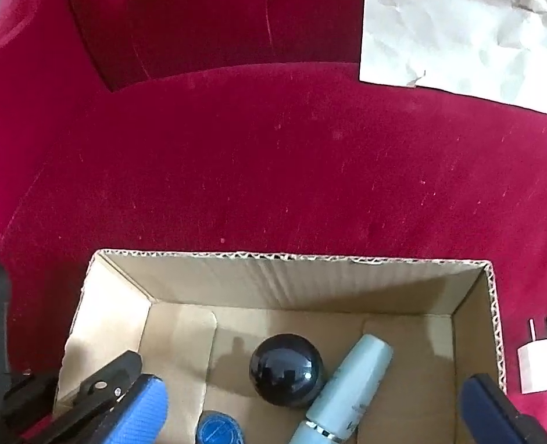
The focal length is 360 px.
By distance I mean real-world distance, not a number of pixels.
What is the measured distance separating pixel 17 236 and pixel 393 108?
39.0 centimetres

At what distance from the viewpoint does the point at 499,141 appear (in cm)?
25.0

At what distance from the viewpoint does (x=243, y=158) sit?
0.289m

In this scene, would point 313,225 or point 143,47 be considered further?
point 143,47

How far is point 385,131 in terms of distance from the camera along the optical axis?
277 mm

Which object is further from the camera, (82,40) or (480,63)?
(82,40)

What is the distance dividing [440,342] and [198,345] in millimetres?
145

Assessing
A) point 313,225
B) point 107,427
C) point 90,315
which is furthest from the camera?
point 313,225

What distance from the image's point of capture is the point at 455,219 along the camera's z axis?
0.725 ft

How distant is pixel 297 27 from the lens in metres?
0.321

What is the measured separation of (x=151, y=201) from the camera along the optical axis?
283 millimetres

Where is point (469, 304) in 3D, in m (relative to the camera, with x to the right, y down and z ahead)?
(0.096, 0.039, 0.151)

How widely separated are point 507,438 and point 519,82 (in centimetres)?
32.9

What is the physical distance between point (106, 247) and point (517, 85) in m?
0.398

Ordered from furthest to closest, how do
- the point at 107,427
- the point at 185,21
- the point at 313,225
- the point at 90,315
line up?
the point at 185,21
the point at 313,225
the point at 90,315
the point at 107,427

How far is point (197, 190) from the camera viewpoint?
27.8 cm

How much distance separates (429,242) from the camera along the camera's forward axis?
216 millimetres

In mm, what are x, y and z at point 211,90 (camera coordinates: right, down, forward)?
(-68, -140, 357)

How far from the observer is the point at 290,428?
0.170m

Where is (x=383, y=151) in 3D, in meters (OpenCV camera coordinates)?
(0.085, -0.056, 0.265)

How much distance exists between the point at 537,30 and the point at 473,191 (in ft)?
0.652

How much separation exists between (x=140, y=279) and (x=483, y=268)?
0.618ft
